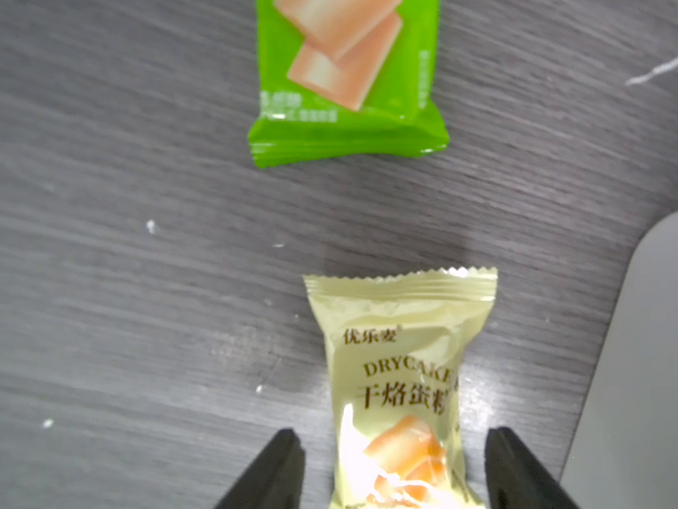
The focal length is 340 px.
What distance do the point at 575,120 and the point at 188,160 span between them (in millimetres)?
114

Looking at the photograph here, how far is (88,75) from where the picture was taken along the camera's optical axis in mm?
100

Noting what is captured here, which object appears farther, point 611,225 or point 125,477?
point 125,477

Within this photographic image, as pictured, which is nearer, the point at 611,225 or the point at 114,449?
the point at 611,225

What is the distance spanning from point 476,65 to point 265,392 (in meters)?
0.12

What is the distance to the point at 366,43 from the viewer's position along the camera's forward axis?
0.270 ft

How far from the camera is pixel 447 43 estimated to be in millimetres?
92

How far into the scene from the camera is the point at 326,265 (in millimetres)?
106

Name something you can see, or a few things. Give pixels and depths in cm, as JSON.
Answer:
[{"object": "pale yellow packet", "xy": [398, 385], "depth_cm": 9.7}, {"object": "green packet", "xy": [345, 64], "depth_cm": 8.4}]

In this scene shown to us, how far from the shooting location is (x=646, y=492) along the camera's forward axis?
8.1 centimetres

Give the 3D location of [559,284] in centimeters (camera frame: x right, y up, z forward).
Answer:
(7.4, -1.0, 10.3)

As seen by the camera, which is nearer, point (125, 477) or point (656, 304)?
point (656, 304)

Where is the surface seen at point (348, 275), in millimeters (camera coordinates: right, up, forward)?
(4, -6, 107)

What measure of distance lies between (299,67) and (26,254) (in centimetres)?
9.5

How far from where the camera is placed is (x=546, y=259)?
0.10 m

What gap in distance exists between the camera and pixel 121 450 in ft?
0.40

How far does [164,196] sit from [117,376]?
57 millimetres

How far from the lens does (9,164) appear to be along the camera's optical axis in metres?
0.10
